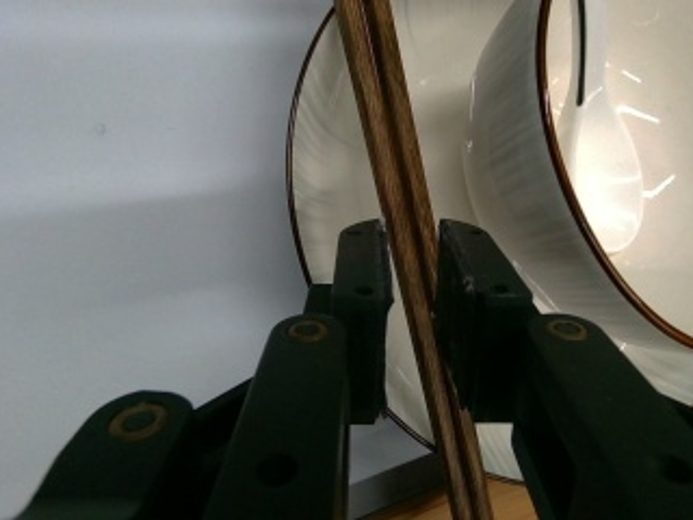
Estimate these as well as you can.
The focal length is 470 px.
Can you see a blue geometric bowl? No
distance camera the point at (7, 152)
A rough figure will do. 12 centimeters
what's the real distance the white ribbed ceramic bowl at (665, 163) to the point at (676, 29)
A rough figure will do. 4 centimeters
